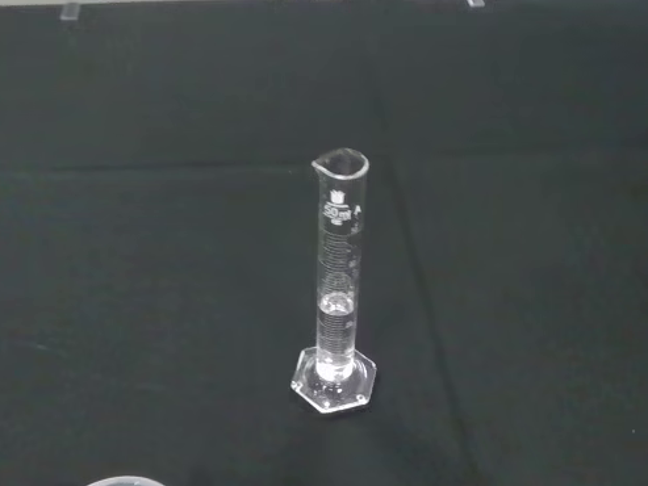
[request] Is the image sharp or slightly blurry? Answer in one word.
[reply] Blurry
[request] Can you tell how far the spot at pixel (139, 280) is from the camera, in centimeters?
[reply] ~64.9 centimeters
[request] Where along the depth axis is the spot at pixel (36, 403), counting from the camera, in centimeters?
[reply] ~56.2 centimeters
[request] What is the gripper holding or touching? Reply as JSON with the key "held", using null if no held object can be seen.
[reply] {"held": null}
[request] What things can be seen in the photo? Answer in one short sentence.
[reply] A clear graduated cylinder with liquid in it stands on a dark cloth, with a pale rounded edge at the bottom and small pale scraps at the top.
[request] nearer the camera? the spot at pixel (416, 80) or the spot at pixel (139, 259)
[reply] The spot at pixel (139, 259)
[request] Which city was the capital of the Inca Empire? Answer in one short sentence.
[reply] The capital of the Inca Empire was Cusco.
[request] Are the camera and the cylinder seen at (338, 289) more than 92 centimeters apart?
[reply] No
